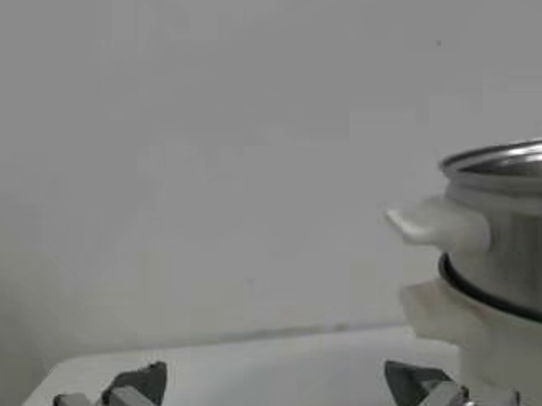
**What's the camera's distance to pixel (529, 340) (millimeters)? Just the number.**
284

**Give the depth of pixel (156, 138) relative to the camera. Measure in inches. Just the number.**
25.1

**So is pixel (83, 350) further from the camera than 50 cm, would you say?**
yes

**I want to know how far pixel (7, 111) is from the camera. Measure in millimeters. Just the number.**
637

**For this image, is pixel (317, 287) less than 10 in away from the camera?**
no

